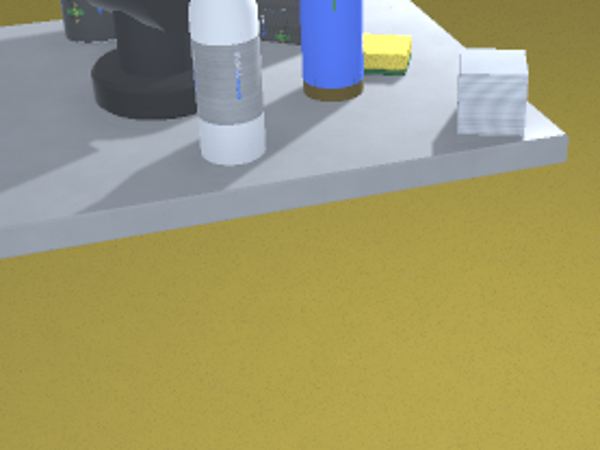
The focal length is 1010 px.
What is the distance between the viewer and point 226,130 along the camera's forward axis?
0.894m

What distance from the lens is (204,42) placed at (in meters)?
0.855

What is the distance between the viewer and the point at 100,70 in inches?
40.32

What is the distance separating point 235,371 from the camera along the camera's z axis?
1927 mm

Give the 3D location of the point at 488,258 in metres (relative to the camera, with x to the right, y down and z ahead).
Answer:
(0.413, 0.073, 2.219)

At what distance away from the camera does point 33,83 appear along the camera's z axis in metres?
1.091

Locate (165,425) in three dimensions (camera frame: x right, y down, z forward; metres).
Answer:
(-0.237, 0.352, 1.809)

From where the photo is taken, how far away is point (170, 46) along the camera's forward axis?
990 mm

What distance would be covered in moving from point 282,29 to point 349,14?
193 mm

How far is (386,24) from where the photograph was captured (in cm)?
120.7

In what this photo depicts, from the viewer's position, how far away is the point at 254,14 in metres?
0.857

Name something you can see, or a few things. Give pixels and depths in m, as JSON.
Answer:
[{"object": "cube", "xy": [492, 91], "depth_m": 0.921}, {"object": "bottle", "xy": [226, 44], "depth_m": 0.851}]
